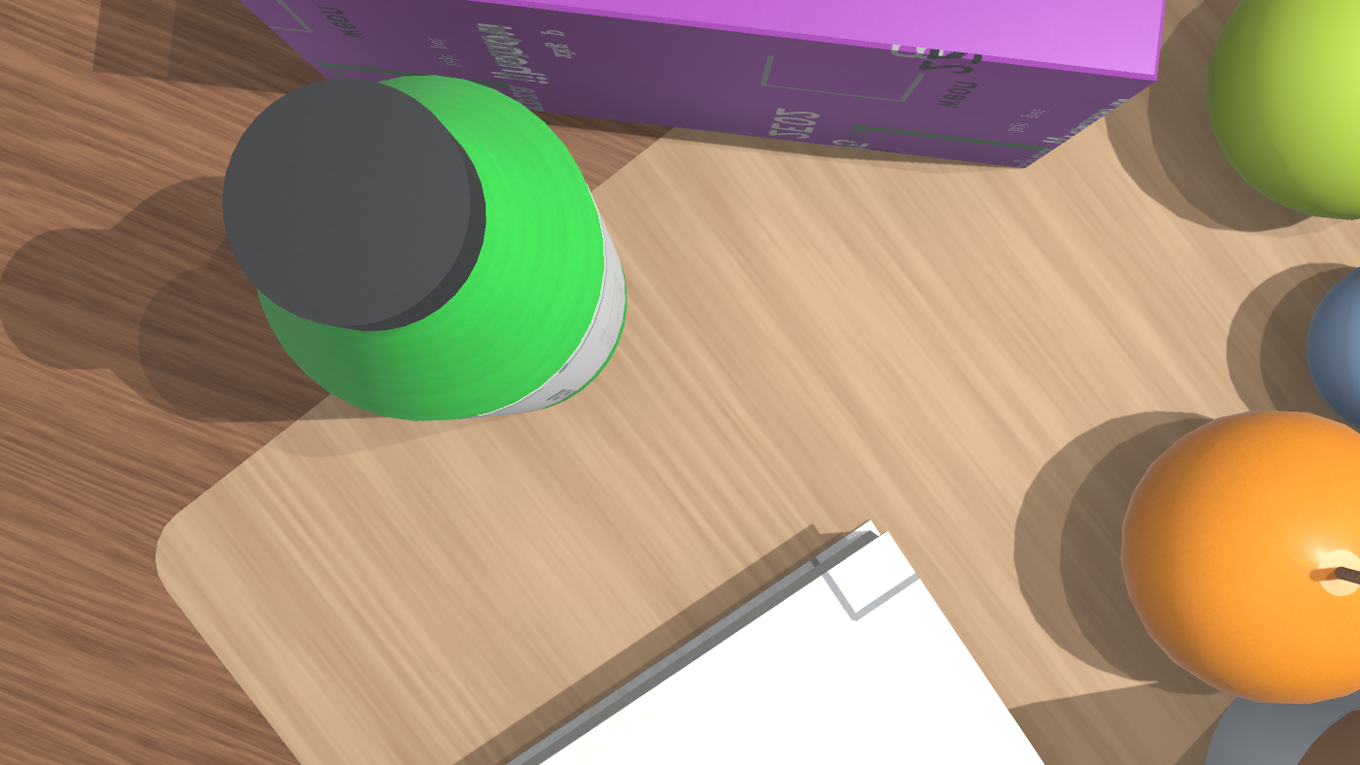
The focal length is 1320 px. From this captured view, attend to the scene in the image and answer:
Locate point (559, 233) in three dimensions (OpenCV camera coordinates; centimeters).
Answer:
(-1.8, -2.2, 19.7)

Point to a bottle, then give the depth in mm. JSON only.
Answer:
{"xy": [425, 244], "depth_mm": 160}

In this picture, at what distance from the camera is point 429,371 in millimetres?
193

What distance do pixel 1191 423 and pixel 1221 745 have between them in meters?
0.077

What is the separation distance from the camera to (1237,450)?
0.904ft

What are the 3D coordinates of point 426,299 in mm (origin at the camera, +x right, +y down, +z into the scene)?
(-31, -10, 161)

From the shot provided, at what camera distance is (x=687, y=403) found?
32.1cm

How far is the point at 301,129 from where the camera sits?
0.524 ft

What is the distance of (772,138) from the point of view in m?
0.320

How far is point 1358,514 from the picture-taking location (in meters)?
0.263

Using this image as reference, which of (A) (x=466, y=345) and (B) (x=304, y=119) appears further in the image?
(A) (x=466, y=345)

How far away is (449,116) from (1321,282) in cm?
23.1

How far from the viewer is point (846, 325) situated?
32.1cm

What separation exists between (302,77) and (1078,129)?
0.599ft

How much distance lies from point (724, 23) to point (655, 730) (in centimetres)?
15.3

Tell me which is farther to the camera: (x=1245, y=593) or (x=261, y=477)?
(x=261, y=477)

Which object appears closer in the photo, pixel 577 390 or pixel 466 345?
pixel 466 345

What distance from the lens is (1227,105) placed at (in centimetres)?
29.0
